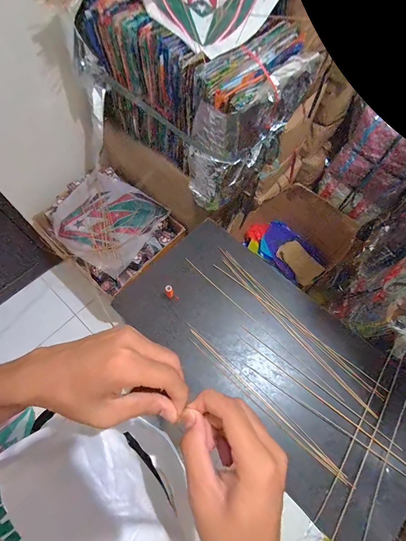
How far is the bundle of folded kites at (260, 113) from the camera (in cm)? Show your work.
Opposite edges: (287, 19), (197, 204)
Real size ≈ 64.5 cm
Size in the image = √((287 - 197)² + (204 - 19)²) = 206 px
Focal length ≈ 260 px
Depth = focal length × real size / size in the image = 260 × 64.5 / 206 = 81.4 cm
